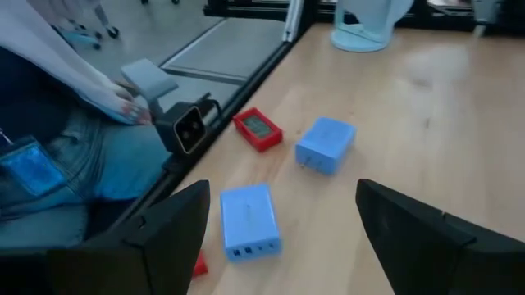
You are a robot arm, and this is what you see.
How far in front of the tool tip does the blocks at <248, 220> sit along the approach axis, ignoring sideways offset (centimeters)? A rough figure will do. around 9cm
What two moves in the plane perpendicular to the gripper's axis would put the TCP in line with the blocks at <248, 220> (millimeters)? 21mm left; 78mm down
